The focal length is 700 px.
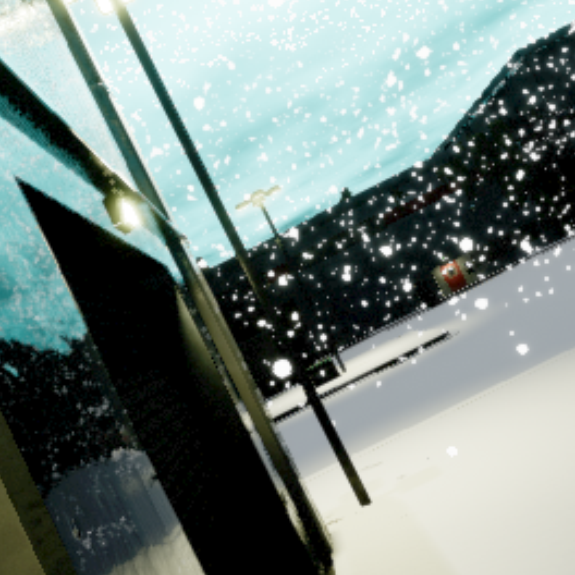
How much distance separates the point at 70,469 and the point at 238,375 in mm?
7683

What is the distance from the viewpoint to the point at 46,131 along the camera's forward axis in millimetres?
4566

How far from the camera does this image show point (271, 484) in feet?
27.8

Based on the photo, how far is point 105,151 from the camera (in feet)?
26.9

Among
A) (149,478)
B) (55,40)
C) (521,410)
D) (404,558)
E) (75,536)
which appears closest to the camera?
(75,536)

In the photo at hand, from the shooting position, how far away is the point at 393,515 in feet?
32.4

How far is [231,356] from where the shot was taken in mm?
9616

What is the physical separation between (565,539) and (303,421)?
19915 mm

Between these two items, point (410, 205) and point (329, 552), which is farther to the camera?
point (410, 205)

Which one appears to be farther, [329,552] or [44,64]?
[329,552]

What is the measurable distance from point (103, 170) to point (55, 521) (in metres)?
4.49

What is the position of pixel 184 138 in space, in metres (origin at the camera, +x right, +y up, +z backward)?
(-1.71, 2.41, -11.30)

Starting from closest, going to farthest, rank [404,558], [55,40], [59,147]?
[59,147], [404,558], [55,40]

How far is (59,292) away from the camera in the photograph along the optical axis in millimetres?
3494

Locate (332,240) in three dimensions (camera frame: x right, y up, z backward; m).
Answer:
(3.60, 3.88, -59.44)

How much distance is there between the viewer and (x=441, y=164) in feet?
195

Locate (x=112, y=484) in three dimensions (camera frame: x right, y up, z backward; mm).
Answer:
(-576, -645, -2223)

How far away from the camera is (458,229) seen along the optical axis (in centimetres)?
5943

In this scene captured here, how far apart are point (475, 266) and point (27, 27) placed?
2182 inches

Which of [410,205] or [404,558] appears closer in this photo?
[404,558]

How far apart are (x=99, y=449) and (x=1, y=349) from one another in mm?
555

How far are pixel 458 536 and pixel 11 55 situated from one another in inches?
266

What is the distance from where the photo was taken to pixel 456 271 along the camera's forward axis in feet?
194
